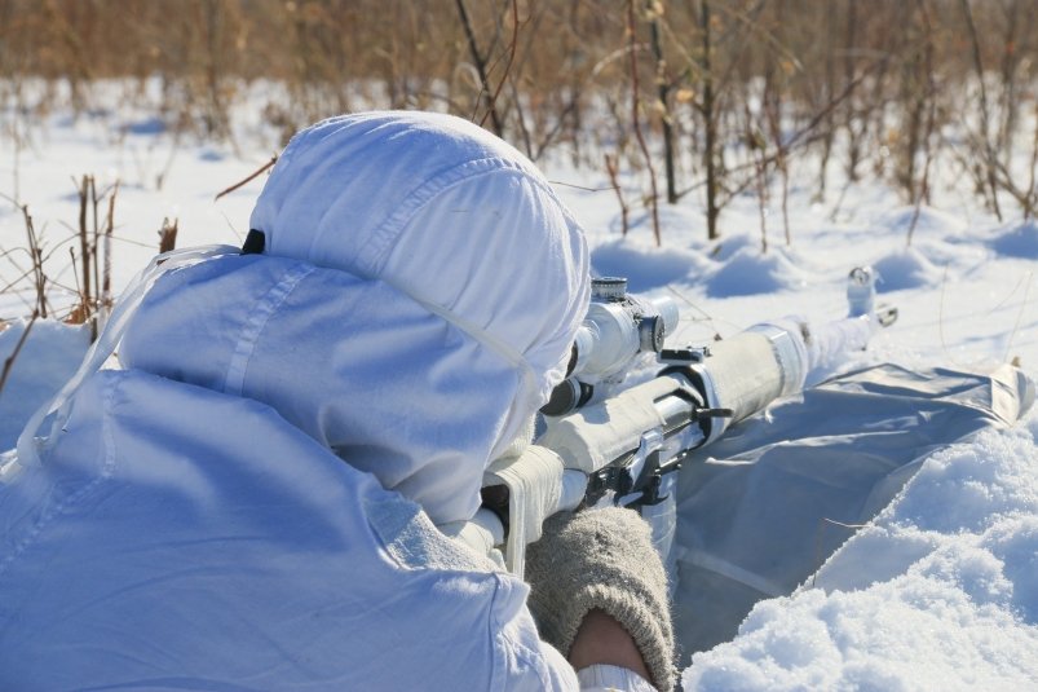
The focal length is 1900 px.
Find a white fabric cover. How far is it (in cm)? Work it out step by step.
Pixel: (362, 314)
Opposite edges: (122, 357), (587, 256)
Span in the image = √((587 - 122)² + (357 - 256)²) = 476 px
Actual span ≈ 37.2 cm
Distance = focal length · actual span / span in the image = 1900 · 37.2 / 476 = 148.5 cm
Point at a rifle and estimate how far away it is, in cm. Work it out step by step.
Pixel: (650, 410)
Opposite edges: (445, 530), (871, 278)
Span in the image = √((871 - 445)² + (530 - 278)²) = 495 px
Actual span ≈ 50.5 cm
Distance = focal length · actual span / span in the image = 1900 · 50.5 / 495 = 193.8 cm
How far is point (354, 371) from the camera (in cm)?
146.7
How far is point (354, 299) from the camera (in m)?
1.462
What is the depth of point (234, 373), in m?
1.469
